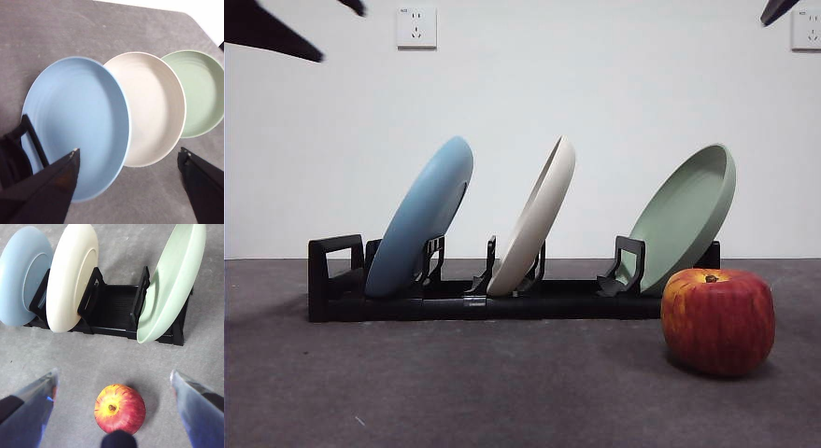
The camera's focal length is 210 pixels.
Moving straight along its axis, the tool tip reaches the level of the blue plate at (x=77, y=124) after 19.0cm.
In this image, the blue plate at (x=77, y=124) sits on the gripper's left.
